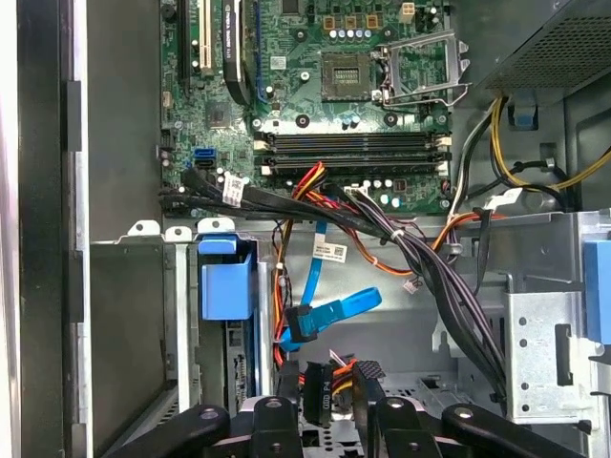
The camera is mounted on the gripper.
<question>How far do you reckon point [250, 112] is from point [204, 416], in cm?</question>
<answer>roughly 26.8 cm</answer>
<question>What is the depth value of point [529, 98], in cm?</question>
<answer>roughly 31.7 cm</answer>
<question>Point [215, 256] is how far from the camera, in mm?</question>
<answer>roughly 183 mm</answer>
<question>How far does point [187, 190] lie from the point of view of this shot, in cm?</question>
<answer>roughly 31.3 cm</answer>
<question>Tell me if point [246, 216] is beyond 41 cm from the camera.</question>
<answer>no</answer>
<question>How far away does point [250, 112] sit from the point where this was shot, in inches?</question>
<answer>roughly 12.7 in</answer>
